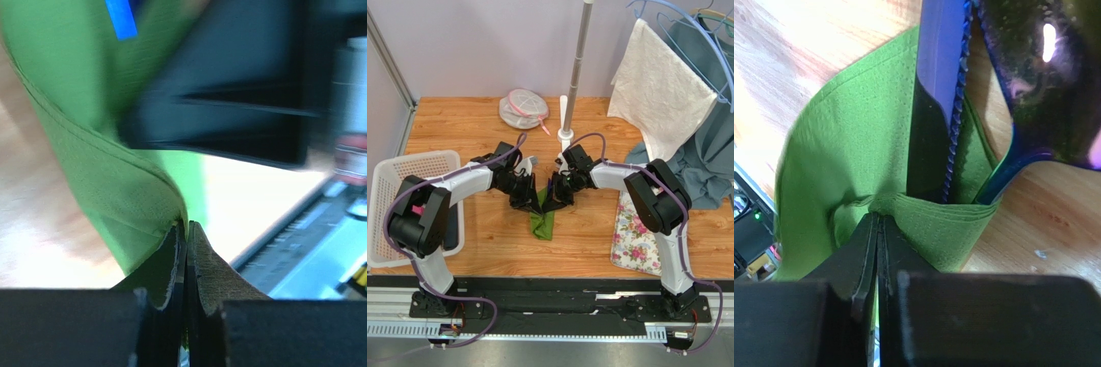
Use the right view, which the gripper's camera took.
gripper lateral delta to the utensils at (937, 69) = Right by 0.014m.
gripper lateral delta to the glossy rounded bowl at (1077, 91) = Right by 0.033m.
